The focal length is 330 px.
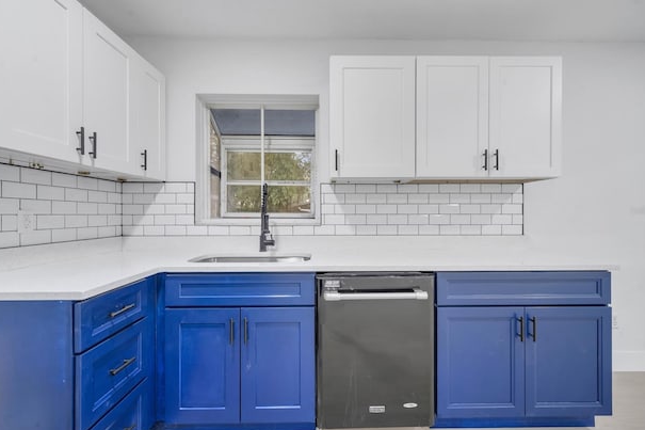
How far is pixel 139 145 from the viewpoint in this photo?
1.95 m

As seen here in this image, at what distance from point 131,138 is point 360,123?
4.30 ft

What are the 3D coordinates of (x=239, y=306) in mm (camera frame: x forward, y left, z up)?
(1670, 416, -459)

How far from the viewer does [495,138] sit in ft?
6.35

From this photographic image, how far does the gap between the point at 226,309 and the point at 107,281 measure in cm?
56

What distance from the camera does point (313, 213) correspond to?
2490mm

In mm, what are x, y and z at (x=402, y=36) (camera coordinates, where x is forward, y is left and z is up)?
(2272, -558, 1242)

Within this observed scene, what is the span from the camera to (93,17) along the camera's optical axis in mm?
1548

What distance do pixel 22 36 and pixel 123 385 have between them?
1.39 metres

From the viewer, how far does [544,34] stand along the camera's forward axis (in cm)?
224

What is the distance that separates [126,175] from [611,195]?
3258mm

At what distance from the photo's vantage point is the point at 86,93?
151 centimetres

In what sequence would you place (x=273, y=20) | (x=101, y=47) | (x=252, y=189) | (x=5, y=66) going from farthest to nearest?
(x=252, y=189), (x=273, y=20), (x=101, y=47), (x=5, y=66)

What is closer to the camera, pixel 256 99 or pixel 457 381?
pixel 457 381

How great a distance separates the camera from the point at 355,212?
2.33 metres

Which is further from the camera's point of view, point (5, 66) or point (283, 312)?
point (283, 312)

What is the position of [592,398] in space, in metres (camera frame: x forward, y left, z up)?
(1.69, -1.39, -0.94)

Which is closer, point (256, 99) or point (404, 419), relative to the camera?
point (404, 419)

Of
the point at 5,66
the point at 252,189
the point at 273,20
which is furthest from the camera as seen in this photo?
the point at 252,189

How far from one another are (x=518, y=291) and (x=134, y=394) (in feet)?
6.19

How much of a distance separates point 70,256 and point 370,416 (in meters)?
1.81

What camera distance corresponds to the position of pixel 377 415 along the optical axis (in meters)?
1.68

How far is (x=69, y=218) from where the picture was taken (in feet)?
6.14
